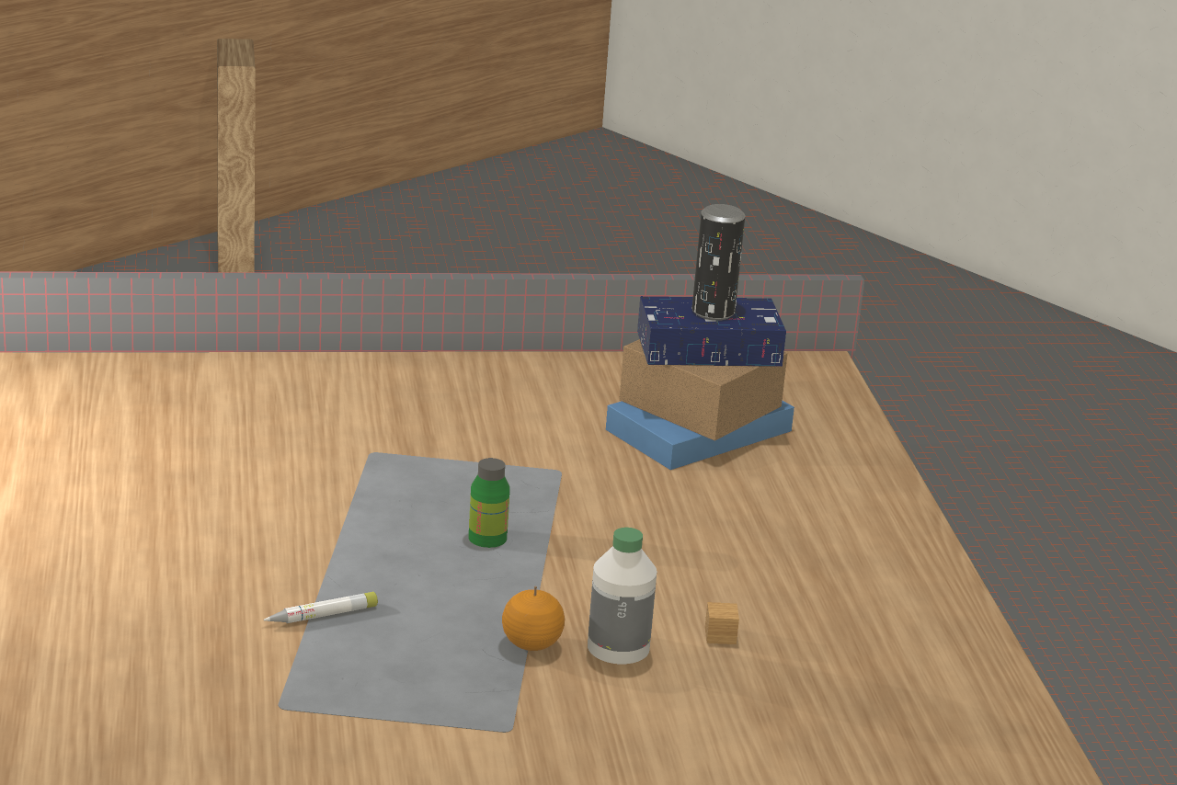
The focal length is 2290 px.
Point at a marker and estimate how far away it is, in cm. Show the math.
Pixel: (325, 608)
Edge pixels: (264, 619), (377, 598)
Apparent span = sqrt((377 - 264)^2 + (619 - 598)^2) = 115 px
Actual span ≈ 12.2 cm
Depth = focal length * actual span / apparent span = 2290 * 12.2 / 115 = 242.9 cm
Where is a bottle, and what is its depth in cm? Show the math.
Pixel: (622, 600)
Edge pixels: (617, 663), (628, 528)
Apparent span = sqrt((628 - 617)^2 + (663 - 528)^2) = 135 px
Actual span ≈ 14.5 cm
Depth = focal length * actual span / apparent span = 2290 * 14.5 / 135 = 246.0 cm
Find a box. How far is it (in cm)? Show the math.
Pixel: (711, 338)
Edge pixels: (637, 330), (785, 332)
Apparent span = sqrt((785 - 637)^2 + (332 - 330)^2) = 148 px
Actual span ≈ 18.0 cm
Depth = focal length * actual span / apparent span = 2290 * 18.0 / 148 = 278.5 cm
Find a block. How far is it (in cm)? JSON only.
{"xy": [722, 623], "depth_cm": 240.7}
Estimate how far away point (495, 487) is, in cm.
253.8
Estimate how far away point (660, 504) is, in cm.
268.7
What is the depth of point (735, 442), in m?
2.821
